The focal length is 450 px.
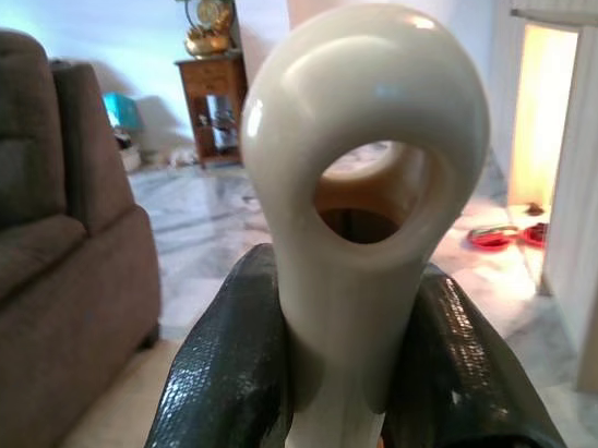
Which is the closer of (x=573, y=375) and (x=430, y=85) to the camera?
(x=430, y=85)

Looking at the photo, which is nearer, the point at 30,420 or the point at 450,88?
the point at 450,88

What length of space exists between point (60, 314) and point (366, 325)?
3.283 feet

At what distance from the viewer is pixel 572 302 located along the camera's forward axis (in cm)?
103.3

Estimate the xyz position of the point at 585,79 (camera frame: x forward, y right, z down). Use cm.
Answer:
(102.4, 66.4, -33.6)

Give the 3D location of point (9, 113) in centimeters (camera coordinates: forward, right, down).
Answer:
(87.7, -57.4, -21.8)

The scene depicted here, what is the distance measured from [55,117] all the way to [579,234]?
3.892 feet

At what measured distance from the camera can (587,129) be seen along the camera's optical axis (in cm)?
98.7

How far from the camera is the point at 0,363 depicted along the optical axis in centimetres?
81.7

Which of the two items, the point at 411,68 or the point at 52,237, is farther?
the point at 52,237

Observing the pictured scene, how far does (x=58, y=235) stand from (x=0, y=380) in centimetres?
29.1

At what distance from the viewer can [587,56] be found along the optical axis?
3.328ft

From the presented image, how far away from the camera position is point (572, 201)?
1.069 meters

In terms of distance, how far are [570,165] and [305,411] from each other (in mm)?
1244

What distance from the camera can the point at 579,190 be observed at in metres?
1.017

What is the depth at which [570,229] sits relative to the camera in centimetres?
107.8

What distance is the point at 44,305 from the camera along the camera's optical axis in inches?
34.57

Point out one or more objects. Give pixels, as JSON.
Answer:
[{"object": "broom", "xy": [369, 186]}]
